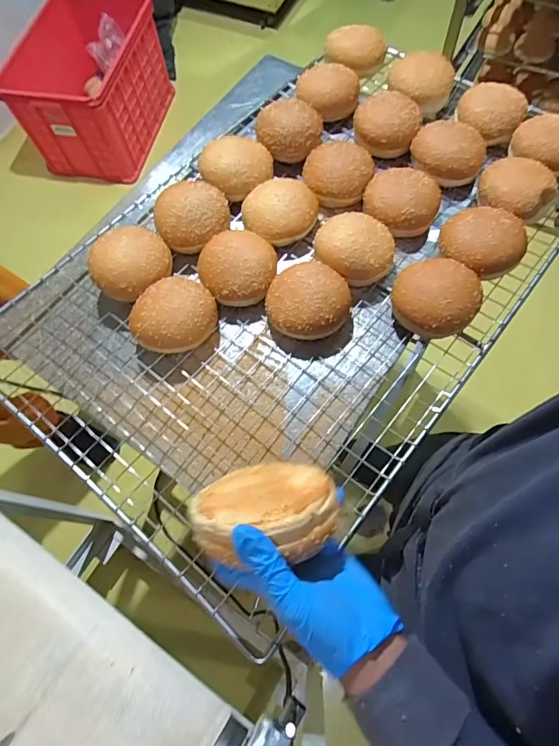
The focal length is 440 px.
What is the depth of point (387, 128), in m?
0.668
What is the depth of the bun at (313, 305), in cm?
57.0
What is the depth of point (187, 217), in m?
0.607
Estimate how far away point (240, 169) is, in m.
0.640
